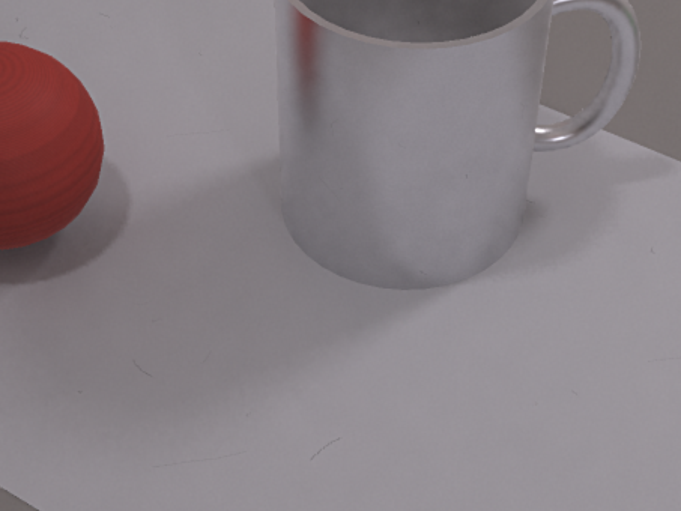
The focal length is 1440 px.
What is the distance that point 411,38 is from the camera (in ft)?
1.750

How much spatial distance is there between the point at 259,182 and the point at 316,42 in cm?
10.9

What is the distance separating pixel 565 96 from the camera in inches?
22.79

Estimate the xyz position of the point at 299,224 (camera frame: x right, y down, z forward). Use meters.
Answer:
(-0.014, -0.011, 0.509)

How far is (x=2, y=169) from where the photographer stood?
470 millimetres

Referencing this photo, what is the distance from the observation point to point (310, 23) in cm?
43.9

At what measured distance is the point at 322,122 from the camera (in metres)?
0.463

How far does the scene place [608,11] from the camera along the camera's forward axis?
480mm

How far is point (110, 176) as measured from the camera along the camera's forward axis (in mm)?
543

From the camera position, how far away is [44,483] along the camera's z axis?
1.460 feet

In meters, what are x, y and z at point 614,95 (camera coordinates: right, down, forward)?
(0.097, -0.057, 0.507)

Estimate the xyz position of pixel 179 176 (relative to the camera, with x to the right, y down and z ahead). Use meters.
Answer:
(-0.061, -0.030, 0.543)

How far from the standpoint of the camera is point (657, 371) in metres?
0.478
